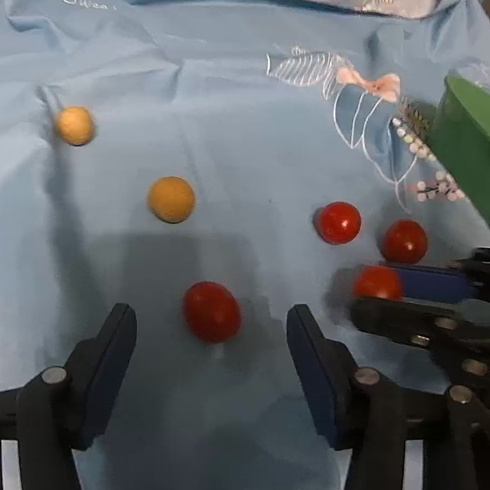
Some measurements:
To get the small red tomato at (337, 224) more centred, should the arm rotate the camera a bit left?
no
Is it untrue that the small red tomato at (337, 224) is not left of the red cherry tomato at (211, 309)?
no
